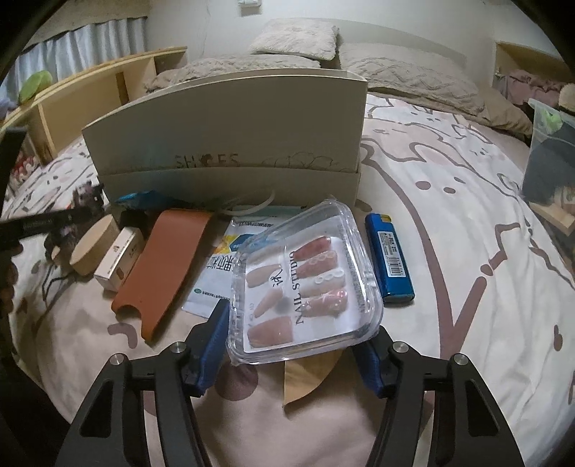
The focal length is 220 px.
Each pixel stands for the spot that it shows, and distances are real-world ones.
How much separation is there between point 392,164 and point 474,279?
7.34 inches

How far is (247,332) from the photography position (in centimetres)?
9.3

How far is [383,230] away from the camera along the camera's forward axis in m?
0.163

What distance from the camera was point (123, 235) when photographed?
0.484 ft

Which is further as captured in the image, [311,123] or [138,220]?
[138,220]

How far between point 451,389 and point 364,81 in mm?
158

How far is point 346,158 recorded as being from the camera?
0.470 feet

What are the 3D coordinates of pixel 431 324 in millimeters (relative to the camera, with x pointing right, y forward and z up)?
(88, 112, -48)

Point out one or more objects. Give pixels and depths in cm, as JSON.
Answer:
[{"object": "shoe box", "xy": [223, 137], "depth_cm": 14.5}, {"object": "blue lighter", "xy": [390, 259], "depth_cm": 14.3}]

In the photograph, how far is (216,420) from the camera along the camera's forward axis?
8.0cm

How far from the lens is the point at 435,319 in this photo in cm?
11.3

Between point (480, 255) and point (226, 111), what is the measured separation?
0.780ft

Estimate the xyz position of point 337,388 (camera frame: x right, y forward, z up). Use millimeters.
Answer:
(24, 91, -70)

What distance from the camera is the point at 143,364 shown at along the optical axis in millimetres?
63

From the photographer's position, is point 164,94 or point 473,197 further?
point 473,197

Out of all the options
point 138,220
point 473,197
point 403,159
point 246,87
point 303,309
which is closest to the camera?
point 303,309

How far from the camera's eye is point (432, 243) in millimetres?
161

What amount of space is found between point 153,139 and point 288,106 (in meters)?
0.122
